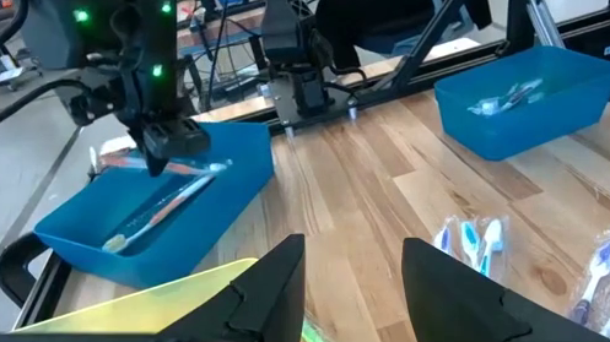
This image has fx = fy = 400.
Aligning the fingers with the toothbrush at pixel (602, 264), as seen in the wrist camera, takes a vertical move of 10.9 cm down.
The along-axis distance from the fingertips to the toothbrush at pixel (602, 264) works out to 18.6 cm.
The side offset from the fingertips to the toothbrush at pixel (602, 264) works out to 22.0 cm to the right.
